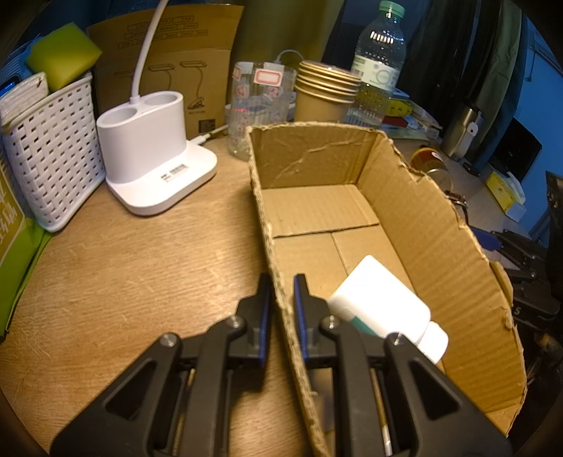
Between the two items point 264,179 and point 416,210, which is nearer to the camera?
point 416,210

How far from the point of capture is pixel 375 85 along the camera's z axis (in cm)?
19.9

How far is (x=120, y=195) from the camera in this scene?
5.88 inches

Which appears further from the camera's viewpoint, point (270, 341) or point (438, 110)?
point (438, 110)

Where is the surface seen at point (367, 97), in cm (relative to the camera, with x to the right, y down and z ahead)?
(10.8, -16.1, 21.6)

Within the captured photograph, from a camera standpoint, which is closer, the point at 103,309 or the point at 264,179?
the point at 103,309

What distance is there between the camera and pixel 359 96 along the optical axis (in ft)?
0.716

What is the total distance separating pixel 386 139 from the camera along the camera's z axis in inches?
6.52

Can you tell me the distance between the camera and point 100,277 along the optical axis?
11.4 cm

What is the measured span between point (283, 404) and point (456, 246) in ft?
0.484

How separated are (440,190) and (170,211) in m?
0.211

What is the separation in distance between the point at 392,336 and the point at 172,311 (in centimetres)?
11.9

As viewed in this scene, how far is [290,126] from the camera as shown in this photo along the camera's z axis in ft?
0.511

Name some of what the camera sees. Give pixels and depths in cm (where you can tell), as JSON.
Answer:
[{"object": "white bottle", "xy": [384, 309], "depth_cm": 9.3}, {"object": "white woven basket", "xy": [53, 155]}, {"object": "open cardboard box", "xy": [317, 211], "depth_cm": 18.5}]

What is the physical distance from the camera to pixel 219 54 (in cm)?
17.1

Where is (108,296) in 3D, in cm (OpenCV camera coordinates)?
(-11.6, 4.7, 10.8)

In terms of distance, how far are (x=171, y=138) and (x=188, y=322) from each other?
163 mm

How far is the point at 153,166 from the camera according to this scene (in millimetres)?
174
